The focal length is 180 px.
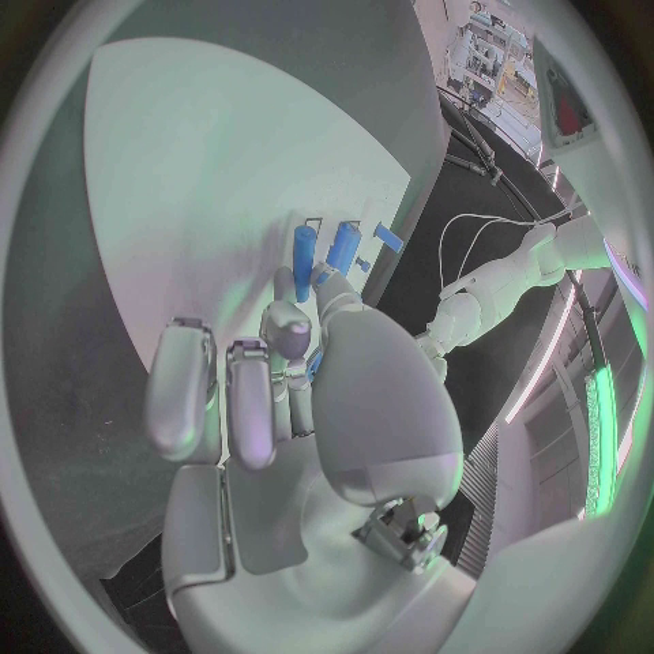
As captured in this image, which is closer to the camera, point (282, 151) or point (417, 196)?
point (282, 151)

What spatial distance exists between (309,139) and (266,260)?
0.07m

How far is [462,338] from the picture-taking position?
311mm

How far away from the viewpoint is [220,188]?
0.236ft

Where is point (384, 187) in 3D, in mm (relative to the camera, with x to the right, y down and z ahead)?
(86, -151, 214)

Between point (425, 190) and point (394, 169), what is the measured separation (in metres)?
0.34

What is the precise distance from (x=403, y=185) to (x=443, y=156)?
36.6cm

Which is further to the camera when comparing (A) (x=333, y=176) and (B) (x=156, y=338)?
(A) (x=333, y=176)

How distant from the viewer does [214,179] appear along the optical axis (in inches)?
2.64

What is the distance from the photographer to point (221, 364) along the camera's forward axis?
14.3 cm

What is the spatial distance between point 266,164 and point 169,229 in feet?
0.19

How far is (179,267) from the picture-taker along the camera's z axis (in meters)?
0.07

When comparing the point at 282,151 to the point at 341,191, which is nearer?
the point at 282,151

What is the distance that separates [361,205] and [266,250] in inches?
5.16

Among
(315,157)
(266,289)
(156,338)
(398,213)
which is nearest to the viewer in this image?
(156,338)

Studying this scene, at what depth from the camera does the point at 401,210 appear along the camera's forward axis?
32.9 cm

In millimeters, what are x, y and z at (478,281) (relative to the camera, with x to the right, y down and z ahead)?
(334, -76, 301)

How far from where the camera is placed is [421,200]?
45.6 cm

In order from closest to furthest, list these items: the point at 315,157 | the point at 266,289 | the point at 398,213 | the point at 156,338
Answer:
the point at 156,338 < the point at 315,157 < the point at 266,289 < the point at 398,213

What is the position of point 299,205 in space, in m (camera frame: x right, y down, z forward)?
(-0.016, -0.070, 0.121)

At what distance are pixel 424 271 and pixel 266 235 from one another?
0.76m

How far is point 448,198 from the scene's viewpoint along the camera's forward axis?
20.63 inches

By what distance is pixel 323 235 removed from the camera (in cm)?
14.5
